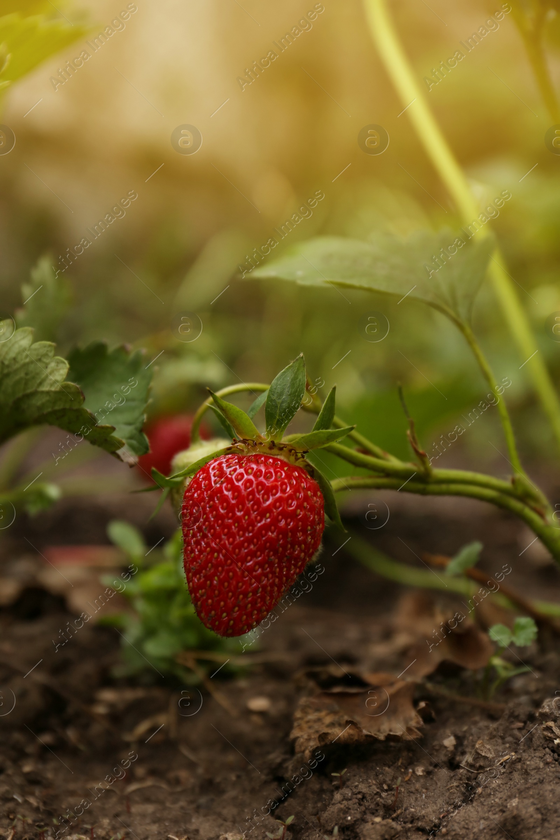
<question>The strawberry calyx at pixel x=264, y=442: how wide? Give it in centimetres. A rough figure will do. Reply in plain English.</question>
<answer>Edge to edge, the strawberry calyx at pixel x=264, y=442 spans 3 cm.</answer>
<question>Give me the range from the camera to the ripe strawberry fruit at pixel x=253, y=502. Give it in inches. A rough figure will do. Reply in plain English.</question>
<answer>From the viewpoint of this photo, the ripe strawberry fruit at pixel x=253, y=502 is 6 in away.</answer>
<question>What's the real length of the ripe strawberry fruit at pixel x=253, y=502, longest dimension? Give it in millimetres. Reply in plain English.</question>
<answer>At full length, the ripe strawberry fruit at pixel x=253, y=502 measures close to 50 mm.</answer>
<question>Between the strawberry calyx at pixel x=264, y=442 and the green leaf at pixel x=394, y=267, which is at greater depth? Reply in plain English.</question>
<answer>Between the strawberry calyx at pixel x=264, y=442 and the green leaf at pixel x=394, y=267, the object deeper in the scene is the green leaf.</answer>
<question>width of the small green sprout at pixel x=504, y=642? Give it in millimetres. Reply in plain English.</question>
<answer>The true width of the small green sprout at pixel x=504, y=642 is 11 mm.</answer>
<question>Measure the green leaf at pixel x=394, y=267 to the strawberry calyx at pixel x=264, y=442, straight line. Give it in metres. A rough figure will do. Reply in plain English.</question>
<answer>The 3D distance between the green leaf at pixel x=394, y=267 and the strawberry calyx at pixel x=264, y=442 comes to 0.05 m.</answer>
